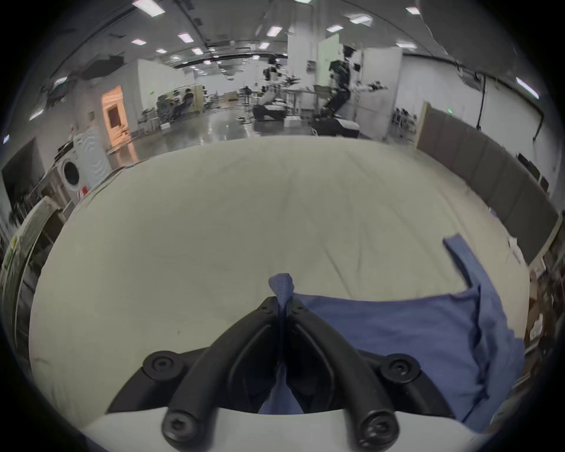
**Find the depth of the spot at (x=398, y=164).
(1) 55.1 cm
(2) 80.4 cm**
1

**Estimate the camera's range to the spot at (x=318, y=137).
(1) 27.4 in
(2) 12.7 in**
1

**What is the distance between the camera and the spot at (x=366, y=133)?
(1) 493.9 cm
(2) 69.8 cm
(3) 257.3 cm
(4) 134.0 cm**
3

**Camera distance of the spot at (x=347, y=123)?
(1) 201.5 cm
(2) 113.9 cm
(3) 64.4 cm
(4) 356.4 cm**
1

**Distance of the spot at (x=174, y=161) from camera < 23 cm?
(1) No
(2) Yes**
1

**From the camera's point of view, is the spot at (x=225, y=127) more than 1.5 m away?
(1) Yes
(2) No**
1

